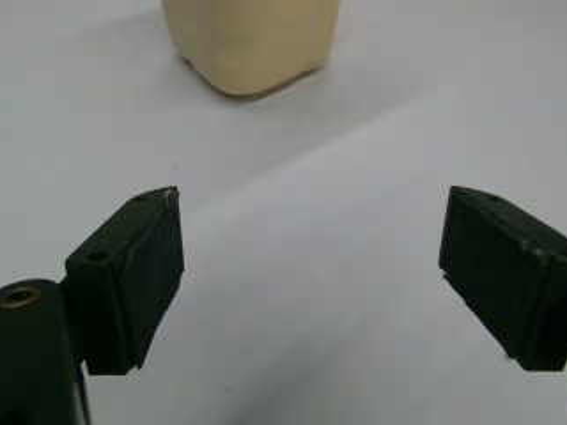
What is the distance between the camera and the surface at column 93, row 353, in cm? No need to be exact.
It's 7 centimeters away.
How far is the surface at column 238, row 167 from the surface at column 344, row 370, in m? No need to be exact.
It's about 0.11 meters.
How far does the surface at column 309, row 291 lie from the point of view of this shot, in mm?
It's 159 millimeters away.
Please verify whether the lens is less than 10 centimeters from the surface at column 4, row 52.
no
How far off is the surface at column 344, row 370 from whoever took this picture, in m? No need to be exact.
Approximately 0.14 meters.
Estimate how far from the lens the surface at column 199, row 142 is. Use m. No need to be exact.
Estimated at 0.21 meters.
